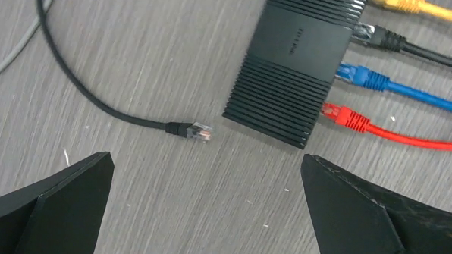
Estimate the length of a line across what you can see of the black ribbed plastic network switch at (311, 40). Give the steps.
Physical size ≈ 6.3 cm
Edge pixels: (260, 20), (343, 53)
Apparent size = √((343 − 260)² + (53 − 20)²) = 89 px
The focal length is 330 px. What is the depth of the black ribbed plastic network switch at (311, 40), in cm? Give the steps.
Depth = focal length × physical size ÷ apparent size = 330 × 6.3 ÷ 89 = 23.4 cm
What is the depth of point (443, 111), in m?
0.227
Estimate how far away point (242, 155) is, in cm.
27.2
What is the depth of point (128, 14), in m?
0.301
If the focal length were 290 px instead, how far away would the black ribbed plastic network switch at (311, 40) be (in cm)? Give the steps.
Depth = focal length × physical size ÷ apparent size = 290 × 6.3 ÷ 89 = 20.5 cm
